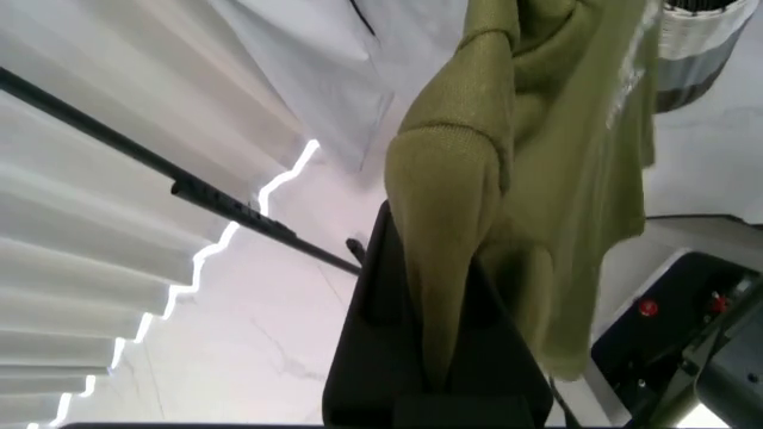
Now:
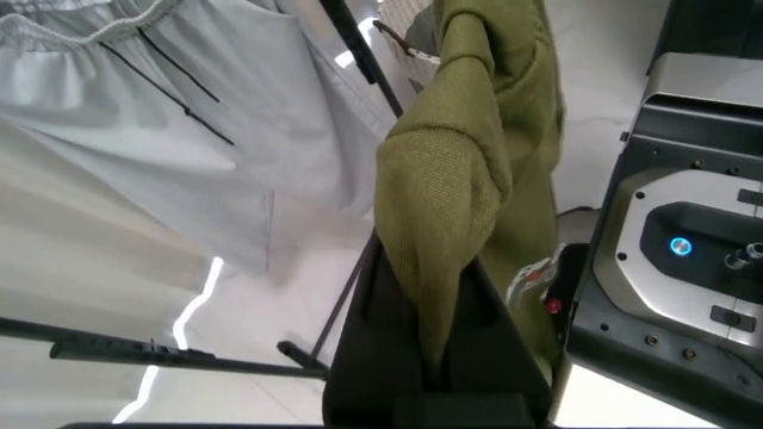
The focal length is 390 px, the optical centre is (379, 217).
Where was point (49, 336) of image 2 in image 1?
[172, 174]
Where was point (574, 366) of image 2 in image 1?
[698, 403]
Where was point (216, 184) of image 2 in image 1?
[341, 71]
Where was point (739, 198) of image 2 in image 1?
out of view
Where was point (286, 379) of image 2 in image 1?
[344, 273]
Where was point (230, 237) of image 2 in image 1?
[337, 128]
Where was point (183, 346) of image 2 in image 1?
[265, 213]
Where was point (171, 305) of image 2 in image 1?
[262, 172]
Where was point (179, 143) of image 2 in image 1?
[320, 18]
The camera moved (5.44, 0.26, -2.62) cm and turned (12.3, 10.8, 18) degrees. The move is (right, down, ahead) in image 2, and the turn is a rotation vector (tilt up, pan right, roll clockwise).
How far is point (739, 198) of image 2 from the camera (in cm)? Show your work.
Match in image 1: out of view, so can't triangulate
Estimated depth ≈ 31.8 cm
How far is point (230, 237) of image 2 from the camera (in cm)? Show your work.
Match in image 1: (337, 128)
Lens distortion: small
Without the rotation = (337, 128) rotated by (-12.3, -10.8, -18) degrees = (250, 239)
Disparity in x = 250 − 230 = 20 px
Pixels from centre = 250 − 379 = -129 px
Depth = (focal length × move right − pixels from centre × move ahead) ÷ disparity = (390 × 5.44 − (-129) × (-2.62)) ÷ 20 = (2121.6 − 337.98) ÷ 20 = 1783.62 ÷ 20 = 89.2 cm
